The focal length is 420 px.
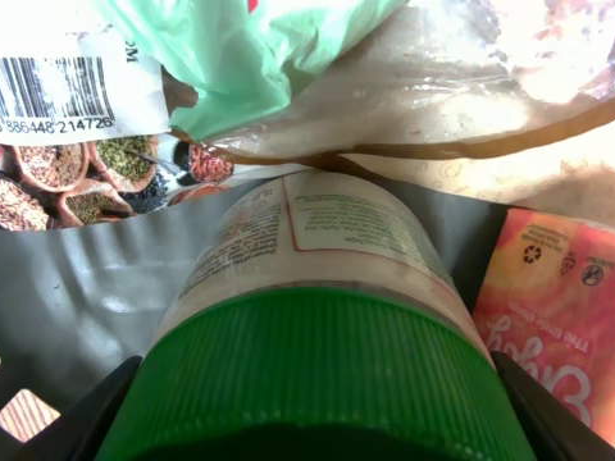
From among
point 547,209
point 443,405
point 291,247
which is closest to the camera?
point 443,405

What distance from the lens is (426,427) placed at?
2.01 inches

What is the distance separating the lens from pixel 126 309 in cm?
14.0

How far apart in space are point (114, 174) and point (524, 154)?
9.6cm

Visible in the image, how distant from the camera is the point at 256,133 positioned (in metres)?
0.093

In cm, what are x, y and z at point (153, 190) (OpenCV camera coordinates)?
(-3.7, -1.0, 9.9)

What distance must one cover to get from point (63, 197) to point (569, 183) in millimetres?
121

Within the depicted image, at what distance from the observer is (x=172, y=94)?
84mm

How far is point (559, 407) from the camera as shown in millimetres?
67

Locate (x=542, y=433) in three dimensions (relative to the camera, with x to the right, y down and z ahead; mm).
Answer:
(36, 31, 63)

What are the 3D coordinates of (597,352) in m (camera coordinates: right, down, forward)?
(0.057, 0.024, 0.081)

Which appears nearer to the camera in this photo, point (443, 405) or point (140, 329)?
point (443, 405)

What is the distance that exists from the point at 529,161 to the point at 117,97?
0.309 ft

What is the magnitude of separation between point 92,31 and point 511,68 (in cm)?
8.1

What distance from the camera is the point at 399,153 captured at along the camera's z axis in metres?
0.106

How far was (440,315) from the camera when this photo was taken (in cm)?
6.9

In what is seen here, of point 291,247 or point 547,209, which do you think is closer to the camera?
point 291,247

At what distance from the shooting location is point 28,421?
127 mm

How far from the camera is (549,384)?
3.45 inches

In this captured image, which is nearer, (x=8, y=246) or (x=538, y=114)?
(x=538, y=114)

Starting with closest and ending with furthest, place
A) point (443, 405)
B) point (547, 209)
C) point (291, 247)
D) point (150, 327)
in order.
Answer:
point (443, 405)
point (291, 247)
point (547, 209)
point (150, 327)

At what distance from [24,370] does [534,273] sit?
0.500 feet

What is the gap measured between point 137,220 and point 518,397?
109mm
